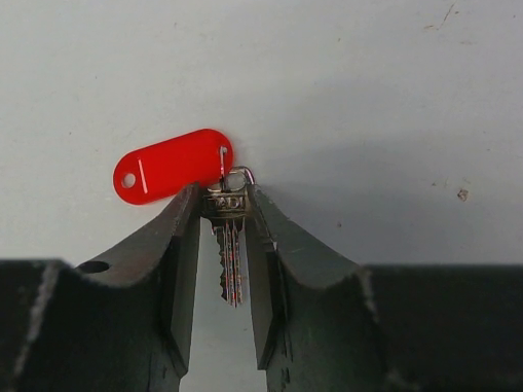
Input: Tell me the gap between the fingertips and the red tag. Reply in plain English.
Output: Estimated at 0.029 m.
